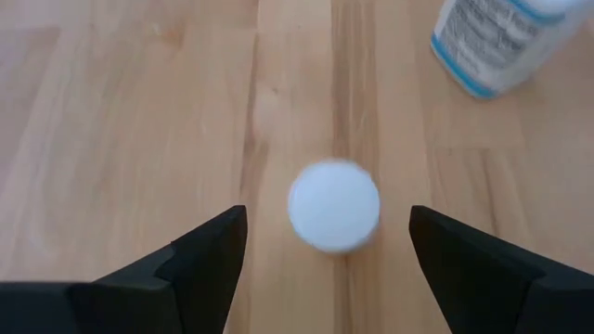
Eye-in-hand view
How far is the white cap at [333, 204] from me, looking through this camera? Looks like 0.084 m.
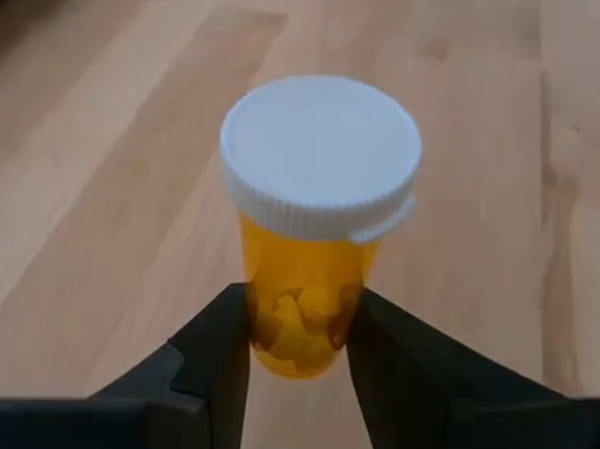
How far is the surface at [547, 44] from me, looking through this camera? Looks like 0.258 m.
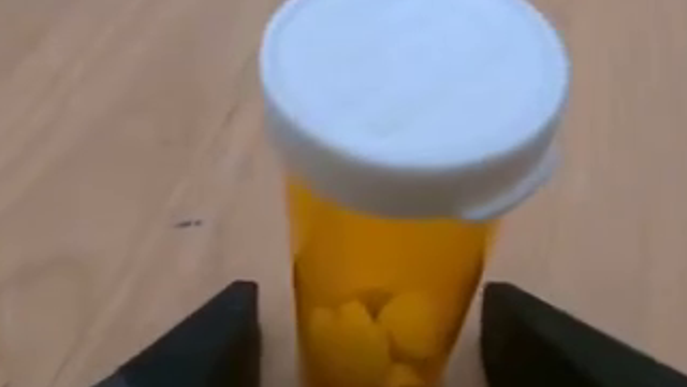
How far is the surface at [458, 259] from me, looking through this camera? Looks like 0.069 m.
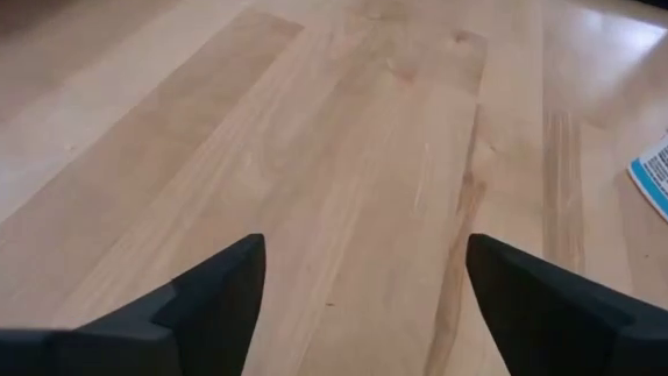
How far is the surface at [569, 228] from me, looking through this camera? Looks like 0.209 m.
